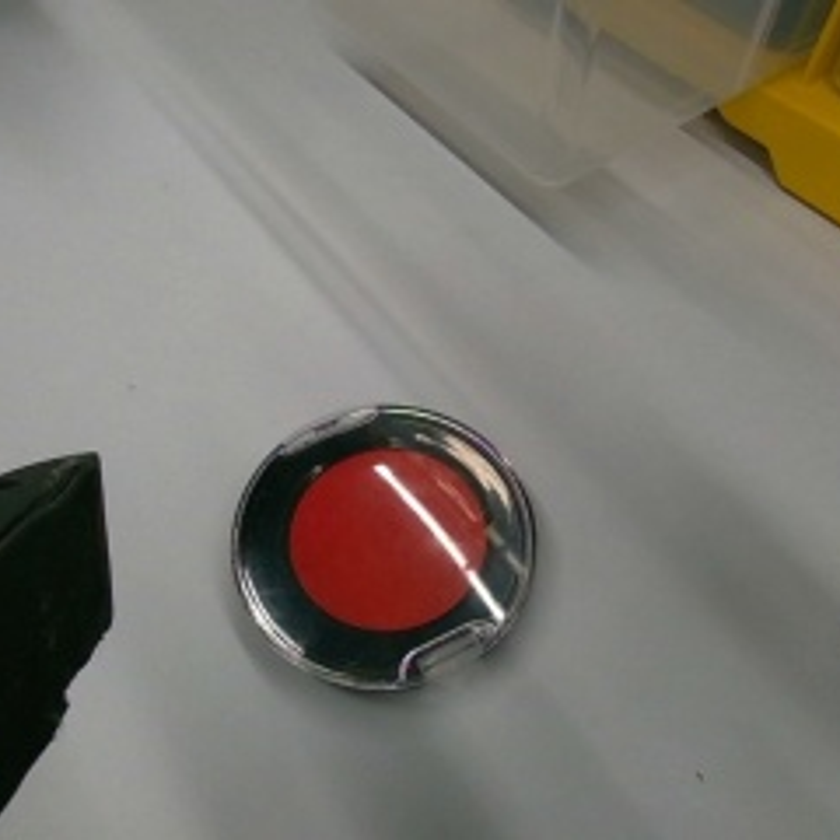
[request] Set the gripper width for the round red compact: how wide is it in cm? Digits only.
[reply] 6
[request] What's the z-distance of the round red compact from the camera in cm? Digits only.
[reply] 16
